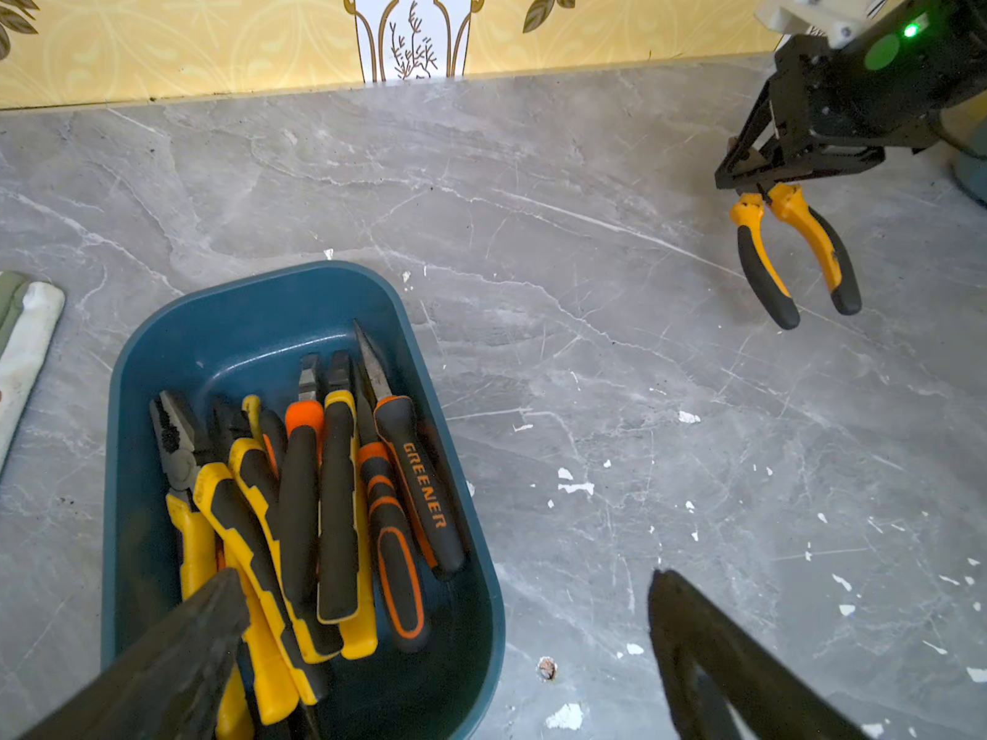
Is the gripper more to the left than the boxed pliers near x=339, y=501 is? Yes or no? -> no
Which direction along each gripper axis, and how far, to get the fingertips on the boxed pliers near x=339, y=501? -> left: 47 millimeters, down: 54 millimeters, forward: 80 millimeters
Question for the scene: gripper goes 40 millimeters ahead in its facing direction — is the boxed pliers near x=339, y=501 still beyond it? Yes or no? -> yes
